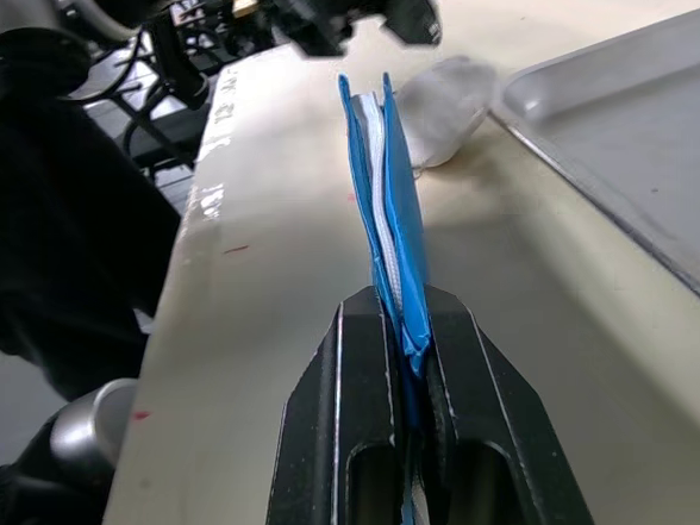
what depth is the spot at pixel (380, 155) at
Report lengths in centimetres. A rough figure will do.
~11 centimetres.
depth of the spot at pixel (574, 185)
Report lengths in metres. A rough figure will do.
~0.23 metres.
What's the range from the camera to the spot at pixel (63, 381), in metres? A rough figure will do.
~0.84 metres.
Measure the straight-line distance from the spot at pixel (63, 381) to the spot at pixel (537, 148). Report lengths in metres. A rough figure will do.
~0.89 metres.
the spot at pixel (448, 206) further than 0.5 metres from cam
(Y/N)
N.
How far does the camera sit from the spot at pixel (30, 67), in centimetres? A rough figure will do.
~29 centimetres.
